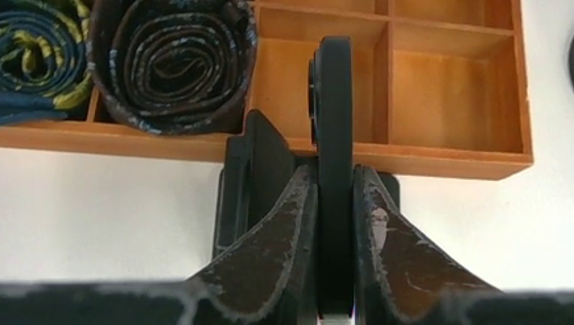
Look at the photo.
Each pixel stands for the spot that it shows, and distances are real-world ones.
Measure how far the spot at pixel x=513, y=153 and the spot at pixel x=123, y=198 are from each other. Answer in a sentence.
A straight line from the spot at pixel x=513, y=153 to the spot at pixel x=123, y=198 would be 9.3 in long.
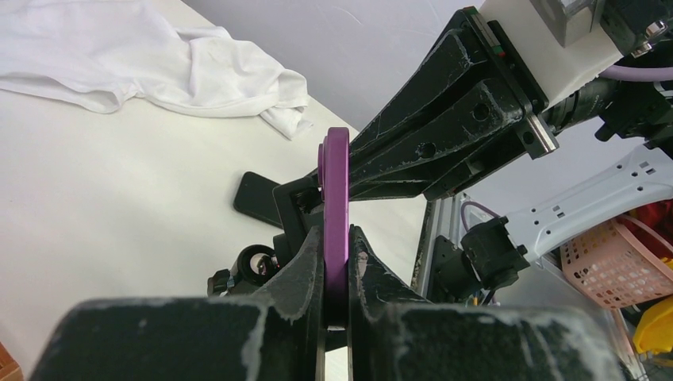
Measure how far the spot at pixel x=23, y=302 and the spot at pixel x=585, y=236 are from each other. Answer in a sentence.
A straight line from the spot at pixel x=23, y=302 to the spot at pixel x=585, y=236 would be 38.9 in long.
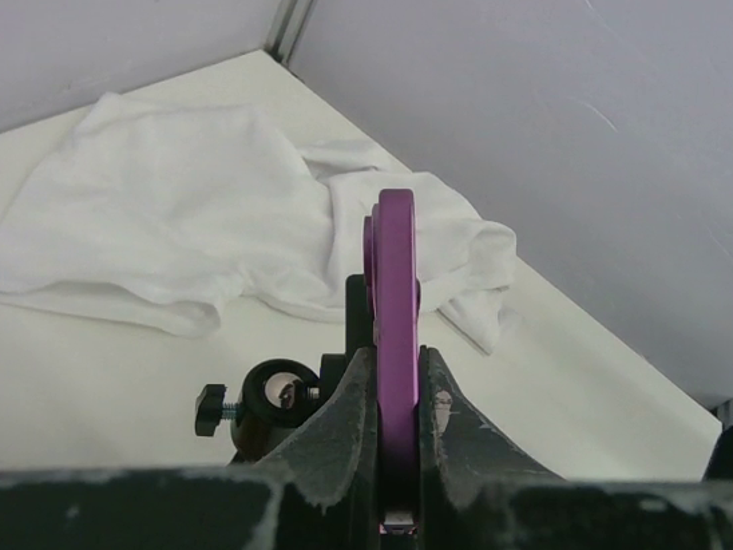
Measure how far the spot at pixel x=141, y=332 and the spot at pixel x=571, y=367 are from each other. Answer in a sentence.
A straight line from the spot at pixel x=141, y=332 to the spot at pixel x=571, y=367 would be 16.1 in long.
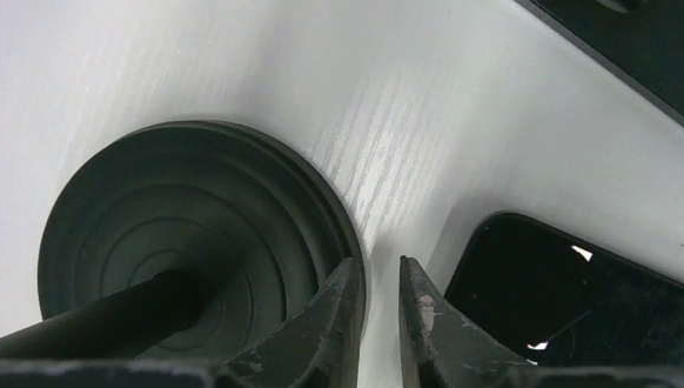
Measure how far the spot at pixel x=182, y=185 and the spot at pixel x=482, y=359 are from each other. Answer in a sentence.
A straight line from the spot at pixel x=182, y=185 to the spot at pixel x=482, y=359 would be 4.6 in long.
